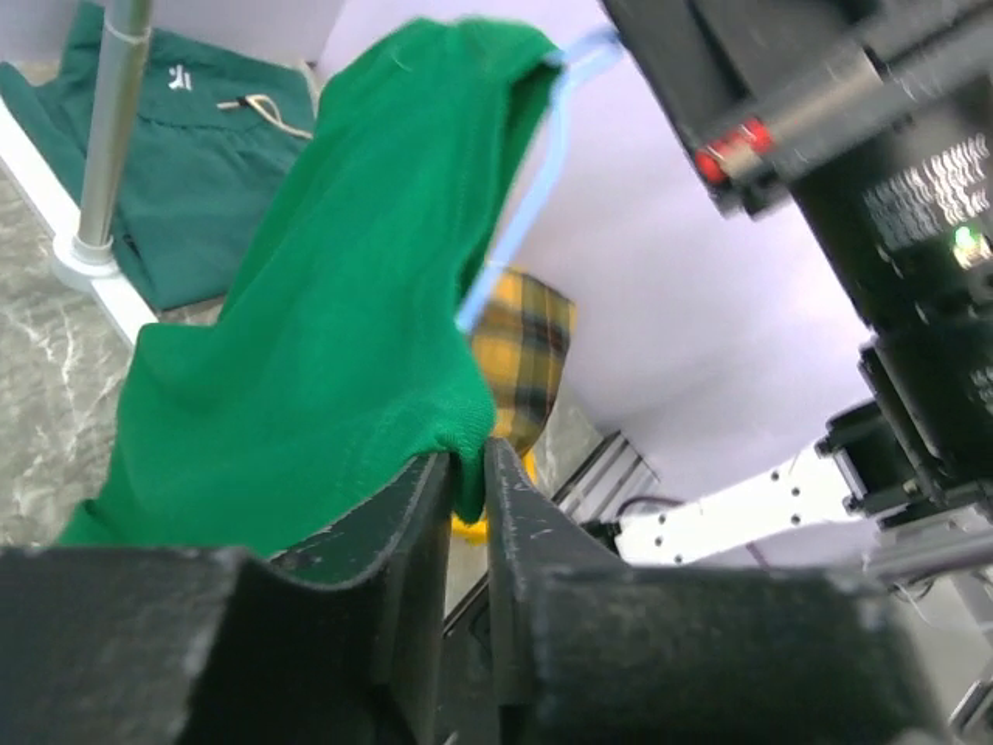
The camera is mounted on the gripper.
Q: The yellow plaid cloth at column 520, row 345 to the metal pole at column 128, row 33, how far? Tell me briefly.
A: That's roughly 456 mm.
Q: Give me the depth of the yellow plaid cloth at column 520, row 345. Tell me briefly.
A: 703 mm, roughly.
